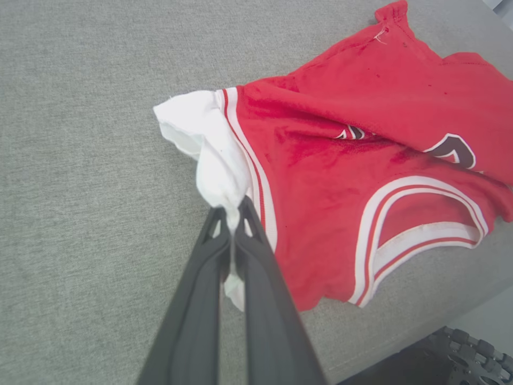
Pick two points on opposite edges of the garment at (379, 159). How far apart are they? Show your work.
Physical size: about 20.6 cm
Opposite edges: (325, 51), (424, 250)
Size in pixels = sqrt((424 - 325)^2 + (250 - 51)^2) = 222 px
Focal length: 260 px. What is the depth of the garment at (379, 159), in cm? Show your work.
Distance = focal length * physical size / size in pixels = 260 * 20.6 / 222 = 24.1 cm
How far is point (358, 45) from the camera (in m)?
0.27
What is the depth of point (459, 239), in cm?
22.7
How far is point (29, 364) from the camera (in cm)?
13.9
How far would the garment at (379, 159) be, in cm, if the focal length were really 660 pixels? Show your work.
Distance = focal length * physical size / size in pixels = 660 * 20.6 / 222 = 61.2 cm
